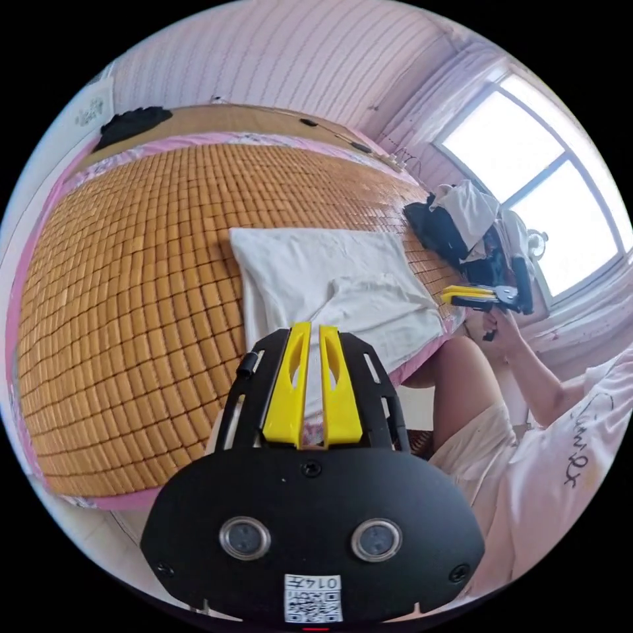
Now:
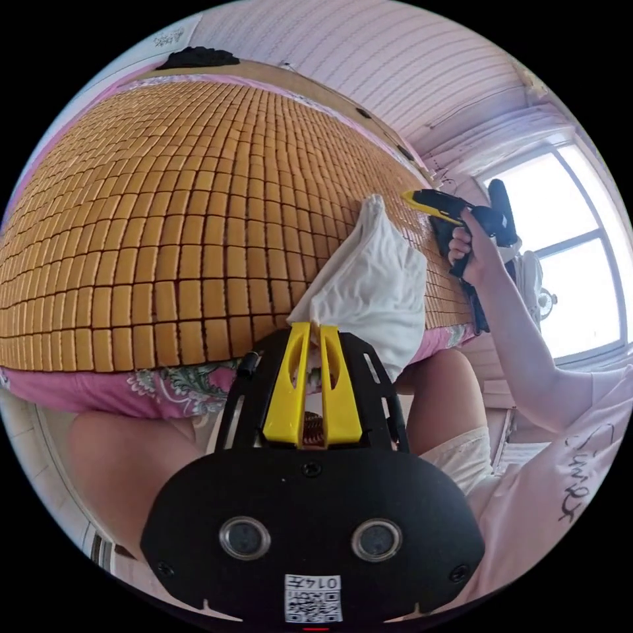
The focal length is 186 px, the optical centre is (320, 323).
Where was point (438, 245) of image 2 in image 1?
[420, 239]
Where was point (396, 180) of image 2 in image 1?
[363, 190]
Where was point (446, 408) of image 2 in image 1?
[462, 393]
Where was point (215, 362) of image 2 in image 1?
hidden
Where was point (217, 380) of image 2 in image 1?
hidden
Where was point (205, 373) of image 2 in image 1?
hidden
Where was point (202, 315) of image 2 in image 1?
hidden
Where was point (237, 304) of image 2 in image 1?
hidden
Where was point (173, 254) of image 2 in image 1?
[219, 371]
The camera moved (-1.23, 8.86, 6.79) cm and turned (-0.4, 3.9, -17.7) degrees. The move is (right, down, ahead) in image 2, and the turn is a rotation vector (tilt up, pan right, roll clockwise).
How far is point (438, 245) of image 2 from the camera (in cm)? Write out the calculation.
Same point in image 1: (420, 239)
Lens distortion: too large to triangulate
Estimated depth ≈ 59.2 cm
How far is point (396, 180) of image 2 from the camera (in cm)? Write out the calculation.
Same point in image 1: (363, 190)
Lens distortion: too large to triangulate
Estimated depth ≈ 55.2 cm
